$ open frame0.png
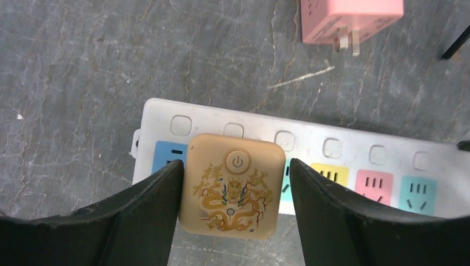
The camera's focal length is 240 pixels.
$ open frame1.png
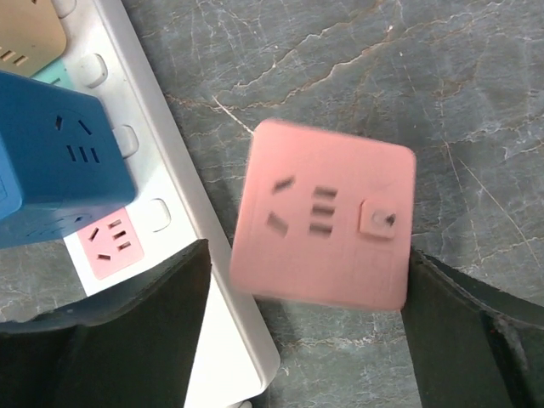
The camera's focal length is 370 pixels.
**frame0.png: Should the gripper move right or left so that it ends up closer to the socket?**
right

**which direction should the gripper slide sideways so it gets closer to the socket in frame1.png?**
left

